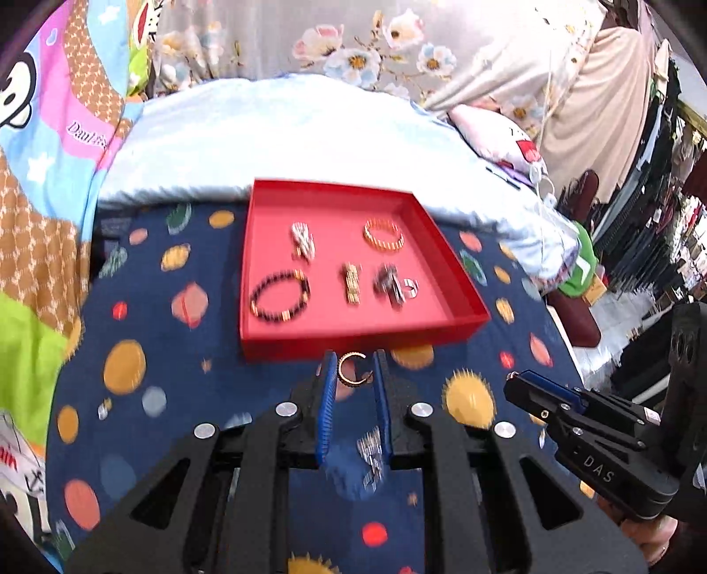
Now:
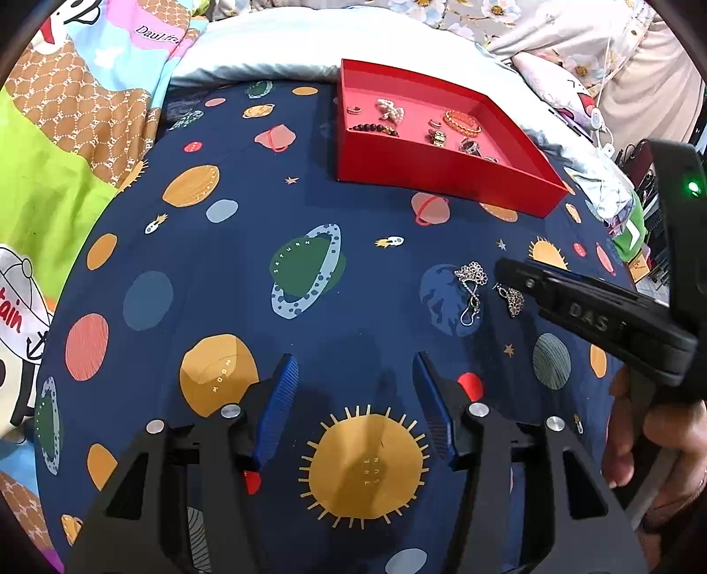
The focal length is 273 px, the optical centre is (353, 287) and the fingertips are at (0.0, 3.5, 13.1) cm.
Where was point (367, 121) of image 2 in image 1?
[279, 262]
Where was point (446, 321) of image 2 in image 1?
[350, 489]
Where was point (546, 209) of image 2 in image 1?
[467, 333]
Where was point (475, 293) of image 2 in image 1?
[377, 463]
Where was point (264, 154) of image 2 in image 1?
[179, 331]
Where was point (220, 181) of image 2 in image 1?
[147, 365]
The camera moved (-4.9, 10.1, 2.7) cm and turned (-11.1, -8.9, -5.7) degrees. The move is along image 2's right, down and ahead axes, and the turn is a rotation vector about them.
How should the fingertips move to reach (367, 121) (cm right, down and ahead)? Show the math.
In image 1: (279, 262)
Lens distortion: too large to triangulate
Estimated depth ≈ 27.3 cm
Right of the camera ≈ 1.6 cm
Down from the camera ≈ -19.2 cm
Offset = (right, down, depth) - fingertips = (1.6, -19.2, 27.3) - (0.0, 3.5, 13.1) = (1.6, -22.7, 14.2) cm
Between the fingers? no
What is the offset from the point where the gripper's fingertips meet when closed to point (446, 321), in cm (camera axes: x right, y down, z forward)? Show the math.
In image 1: (350, 489)
Lens distortion: too large to triangulate
Estimated depth ≈ 16.8 cm
Right of the camera ≈ 6.0 cm
Down from the camera ≈ 2.2 cm
Offset = (right, down, depth) - fingertips = (6.0, 2.2, 16.8) - (0.0, 3.5, 13.1) = (6.0, -1.3, 3.7) cm
Between the fingers? no
